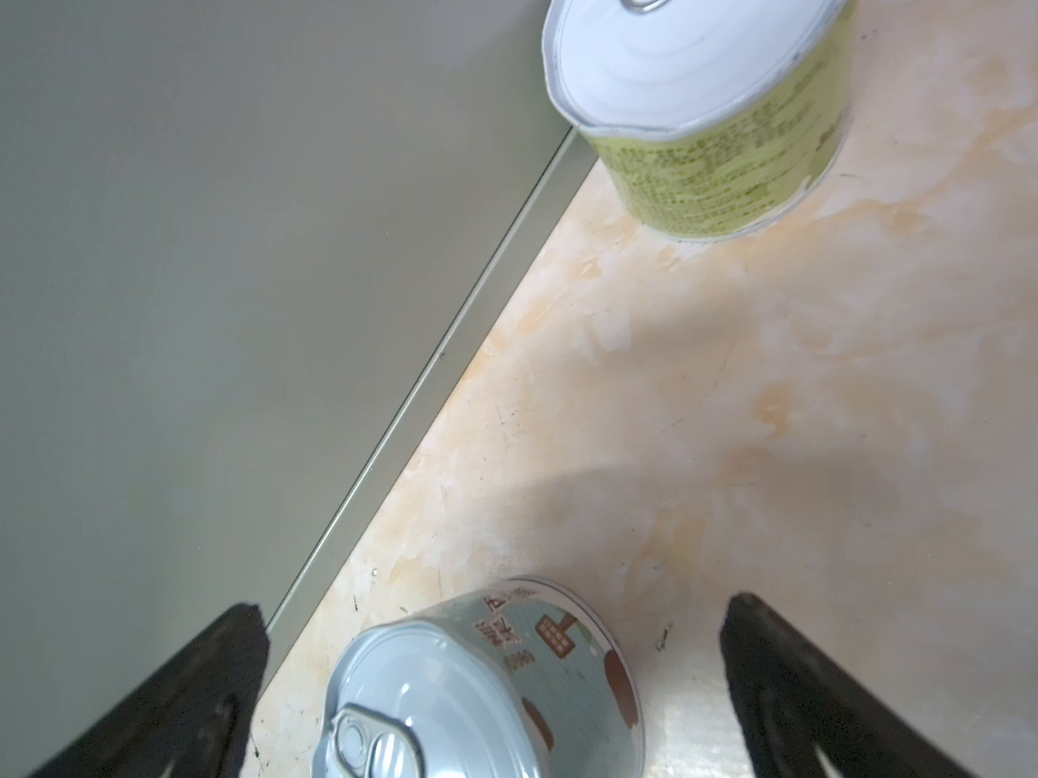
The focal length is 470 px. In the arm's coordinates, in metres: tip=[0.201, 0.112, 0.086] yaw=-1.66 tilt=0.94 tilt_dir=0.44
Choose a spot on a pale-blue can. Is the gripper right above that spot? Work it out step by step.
Pale-blue can: at (478, 698)
Spot straight below the gripper: (621, 575)
Gap right in the picture ≈ -0.014 m
Gap up in the picture ≈ -0.019 m
Picture right, in the arm's axes = (cos(yaw), sin(yaw)) = (cos(-1.66), sin(-1.66)) = (-0.089, -0.996)
Picture up, in the arm's axes = (-sin(yaw), cos(yaw)) = (0.996, -0.089)
Move = gap right * picture right + gap up * picture up = -0.014 * (-0.089, -0.996) + (-0.019) * (0.996, -0.089) = (-0.018, 0.016) m
New position = tip + move = (0.201, 0.112) + (-0.018, 0.016) = (0.183, 0.128) m
Distance to move = sqrt((-0.018)^2 + 0.016^2) = 0.024 m
Lined up (within 0.02 m)? 0.024 >= 0.02, so no
